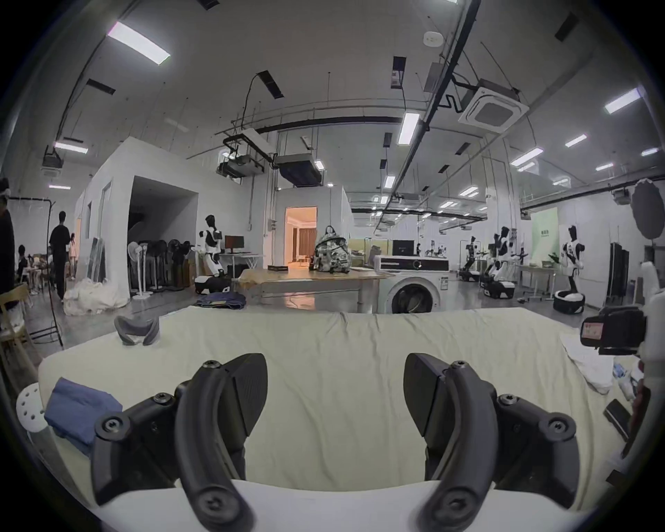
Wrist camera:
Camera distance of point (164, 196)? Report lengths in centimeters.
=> Its depth is about 367.9 cm.
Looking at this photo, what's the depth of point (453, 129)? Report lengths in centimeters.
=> 477.5 cm.
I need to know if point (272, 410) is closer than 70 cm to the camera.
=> yes
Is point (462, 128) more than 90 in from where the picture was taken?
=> yes
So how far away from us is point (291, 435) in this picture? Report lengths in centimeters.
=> 25.7 cm or so.
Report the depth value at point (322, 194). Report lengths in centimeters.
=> 646.3 cm or so.
